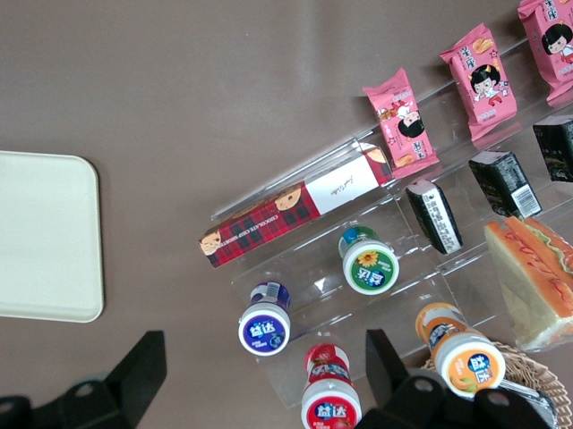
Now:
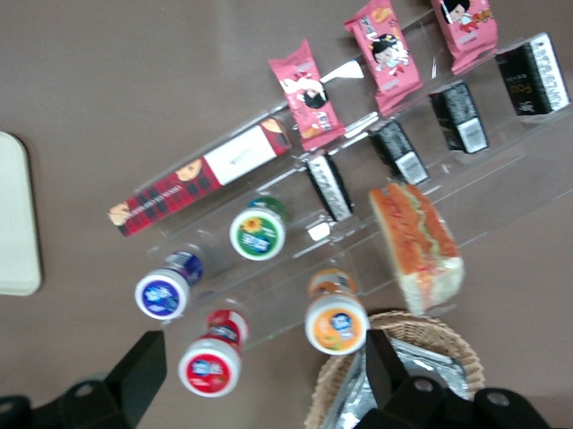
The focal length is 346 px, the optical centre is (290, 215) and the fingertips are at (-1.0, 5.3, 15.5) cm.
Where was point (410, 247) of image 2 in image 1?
[556, 286]
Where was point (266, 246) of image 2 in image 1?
[380, 280]
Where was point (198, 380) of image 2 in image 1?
[320, 424]
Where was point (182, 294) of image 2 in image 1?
[287, 329]
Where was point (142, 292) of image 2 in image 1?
[246, 328]
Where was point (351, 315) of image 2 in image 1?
[489, 356]
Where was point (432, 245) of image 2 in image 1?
out of view
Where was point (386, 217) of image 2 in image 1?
[515, 253]
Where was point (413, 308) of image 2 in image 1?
[529, 345]
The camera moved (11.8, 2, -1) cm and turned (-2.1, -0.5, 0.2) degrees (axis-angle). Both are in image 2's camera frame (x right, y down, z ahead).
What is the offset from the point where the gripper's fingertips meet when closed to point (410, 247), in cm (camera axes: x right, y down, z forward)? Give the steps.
Match in image 1: (556, 286)
Lens distortion: small
Without the rotation = (556, 286) rotated by (2.1, 0.5, -0.2) degrees = (559, 272)
Parallax in x = 559 - 410 = 149 px
Pixels from centre = 559 - 290 = 269 px
Depth = (focal length * move right - pixels from centre * move ahead) / parallax = (346 * 11.8 - 269 * (-1)) / 149 = (4082.8 - (-269)) / 149 = 4351.8 / 149 = 29.2 cm
Right of the camera = (x - centre x) * depth / focal length = (410 - 290) * 29.2 / 346 = 10.1 cm
Down from the camera = (y - centre y) * depth / focal length = (247 - 215) * 29.2 / 346 = 2.7 cm
Offset = (right, down, depth) - fingertips = (10.1, 2.7, 29.2) - (-1.0, 5.3, 15.5) = (11.1, -2.6, 13.7) cm
If I closed now, would that point be between the fingertips? no
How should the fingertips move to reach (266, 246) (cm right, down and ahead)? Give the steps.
Match in image 1: (380, 280)
Lens distortion: small
Without the rotation = (380, 280) rotated by (2.1, 0.5, -0.2) degrees = (383, 267)
Parallax in x = 383 - 266 = 117 px
Pixels from centre = 383 - 290 = 93 px
Depth = (focal length * move right - pixels from centre * move ahead) / parallax = (346 * 11.8 - 93 * (-1)) / 117 = (4082.8 - (-93)) / 117 = 4175.8 / 117 = 35.7 cm
Right of the camera = (x - centre x) * depth / focal length = (266 - 290) * 35.7 / 346 = -2.5 cm
Down from the camera = (y - centre y) * depth / focal length = (246 - 215) * 35.7 / 346 = 3.2 cm
Offset = (right, down, depth) - fingertips = (-2.5, 3.2, 35.7) - (-1.0, 5.3, 15.5) = (-1.5, -2.1, 20.2) cm
If I closed now, would that point be between the fingertips? no
